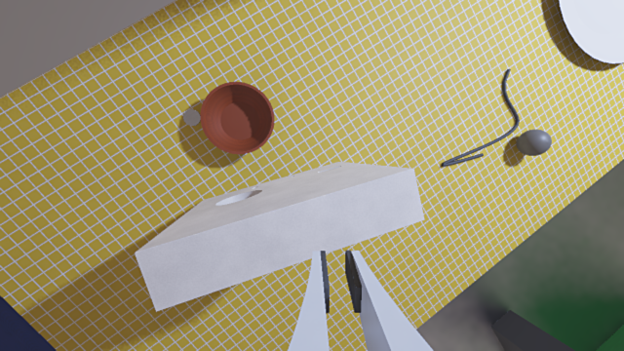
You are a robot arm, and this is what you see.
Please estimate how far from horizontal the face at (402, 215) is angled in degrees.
0
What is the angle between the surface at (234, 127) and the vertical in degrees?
90
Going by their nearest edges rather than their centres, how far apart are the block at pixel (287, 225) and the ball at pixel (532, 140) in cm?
27
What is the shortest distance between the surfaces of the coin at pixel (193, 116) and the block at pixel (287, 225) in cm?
9
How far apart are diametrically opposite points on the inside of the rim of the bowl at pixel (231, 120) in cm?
8
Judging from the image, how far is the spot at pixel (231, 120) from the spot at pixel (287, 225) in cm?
20
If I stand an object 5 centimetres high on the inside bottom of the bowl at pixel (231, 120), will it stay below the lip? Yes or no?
No.
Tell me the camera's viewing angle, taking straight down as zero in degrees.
12
